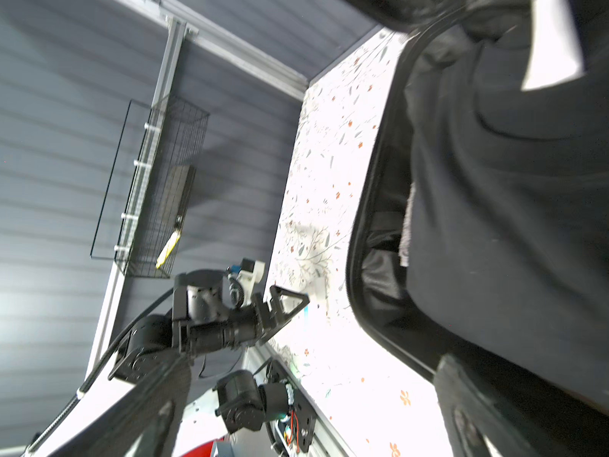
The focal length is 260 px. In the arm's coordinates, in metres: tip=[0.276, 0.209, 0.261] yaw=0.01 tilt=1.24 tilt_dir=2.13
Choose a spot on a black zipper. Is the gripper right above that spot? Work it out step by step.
Black zipper: pixel (449, 19)
Going straight down, the gripper lands at: (512, 363)
Error right in the picture ≈ 0.047 m (measured in the arm's xy plane; from this camera angle, the point appears left of the landing spot)
Error up in the picture ≈ 0.296 m
Picture right, in the arm's axes = (cos(yaw), sin(yaw)) = (cos(0.01), sin(0.01)) = (1.000, 0.010)
Picture up, in the arm's axes = (-sin(yaw), cos(yaw)) = (-0.010, 1.000)
Move = error right * picture right + error up * picture up = 0.047 * (1.000, 0.010) + 0.296 * (-0.010, 1.000) = (0.044, 0.296) m
Goal = tip + move = (0.276, 0.209) + (0.044, 0.296) = (0.320, 0.505) m
Distance to move = sqrt(0.044^2 + 0.296^2) = 0.299 m
Lined up (within 0.02 m)? 0.299 >= 0.02, so no
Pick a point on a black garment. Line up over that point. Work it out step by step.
Black garment: pixel (551, 240)
Going straight down, the gripper lands at: (512, 363)
Error right in the picture ≈ 0.054 m
Error up in the picture ≈ 0.059 m
Picture right, in the arm's axes = (cos(yaw), sin(yaw)) = (cos(0.01), sin(0.01)) = (1.000, 0.010)
Picture up, in the arm's axes = (-sin(yaw), cos(yaw)) = (-0.010, 1.000)
Move = error right * picture right + error up * picture up = 0.054 * (1.000, 0.010) + 0.059 * (-0.010, 1.000) = (0.053, 0.060) m
Goal = tip + move = (0.276, 0.209) + (0.053, 0.060) = (0.329, 0.269) m
Distance to move = sqrt(0.053^2 + 0.060^2) = 0.080 m
Lined up to begin with (within 0.02 m)? 0.080 >= 0.02, so no
